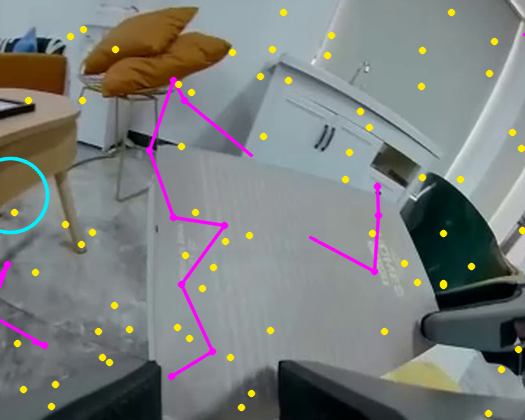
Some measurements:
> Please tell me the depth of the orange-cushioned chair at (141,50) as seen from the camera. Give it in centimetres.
75.2 centimeters
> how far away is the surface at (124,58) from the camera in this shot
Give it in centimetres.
76.7 centimeters
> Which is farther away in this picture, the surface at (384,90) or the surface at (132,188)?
the surface at (384,90)
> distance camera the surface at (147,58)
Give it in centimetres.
77.2 centimeters
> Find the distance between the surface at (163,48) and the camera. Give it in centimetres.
78.8 centimeters
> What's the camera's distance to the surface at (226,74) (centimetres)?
137.5 centimeters
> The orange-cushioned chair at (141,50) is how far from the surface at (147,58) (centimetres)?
3.8 centimeters
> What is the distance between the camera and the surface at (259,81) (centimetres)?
140.4 centimeters
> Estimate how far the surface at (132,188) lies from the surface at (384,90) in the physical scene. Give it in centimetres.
168.8 centimeters
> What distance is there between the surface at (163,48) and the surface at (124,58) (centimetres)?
15.5 centimeters
